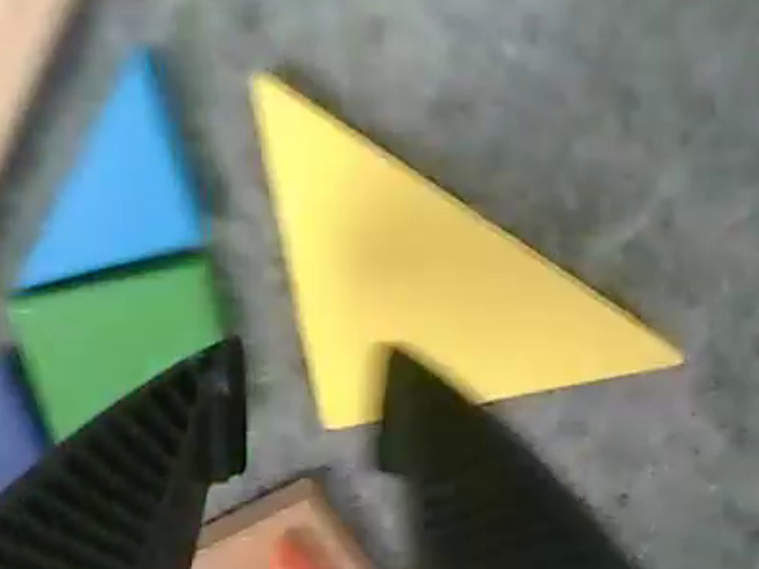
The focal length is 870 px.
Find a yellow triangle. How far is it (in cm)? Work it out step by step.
Location: (392, 260)
Edges: (328, 427), (473, 211)
Size in the image = sqrt((473 - 328)**2 + (427 - 211)**2) = 260 px
Real size ~ 4.9 cm
Depth = focal length * real size / size in the image = 870 * 4.9 / 260 = 16.4 cm
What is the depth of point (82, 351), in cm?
15.6
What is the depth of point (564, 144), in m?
0.158
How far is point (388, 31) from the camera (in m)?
0.151
